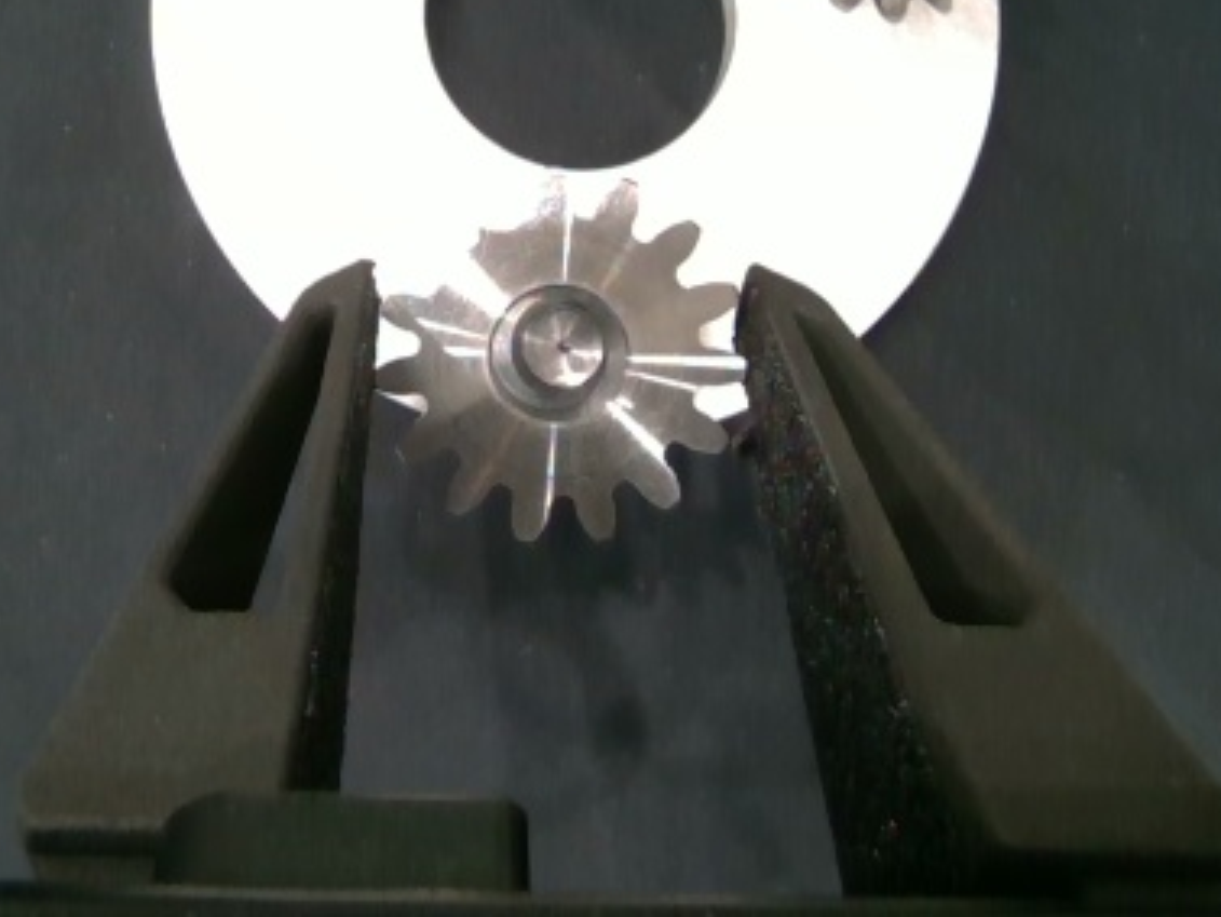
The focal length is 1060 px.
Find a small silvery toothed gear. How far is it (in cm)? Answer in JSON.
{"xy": [565, 367], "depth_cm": 12.0}
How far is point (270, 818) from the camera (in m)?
0.06
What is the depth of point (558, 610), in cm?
17.2
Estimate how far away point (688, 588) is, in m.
0.17
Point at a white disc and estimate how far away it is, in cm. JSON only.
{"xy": [341, 166], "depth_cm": 16.4}
